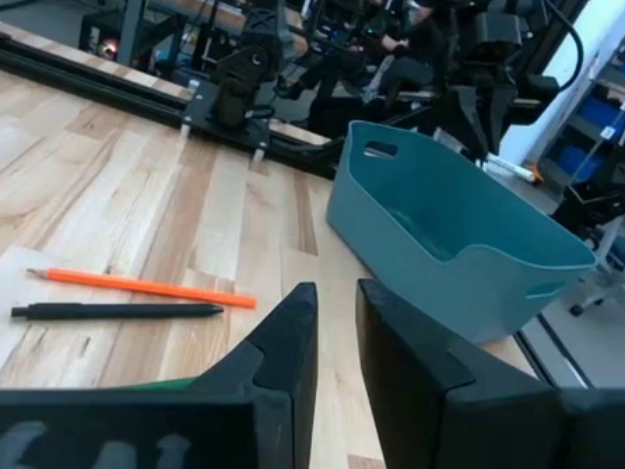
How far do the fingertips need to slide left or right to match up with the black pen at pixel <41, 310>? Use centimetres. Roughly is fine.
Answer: 18cm left
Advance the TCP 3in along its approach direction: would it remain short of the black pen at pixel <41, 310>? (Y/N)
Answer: Y
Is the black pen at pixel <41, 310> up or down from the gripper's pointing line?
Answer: down
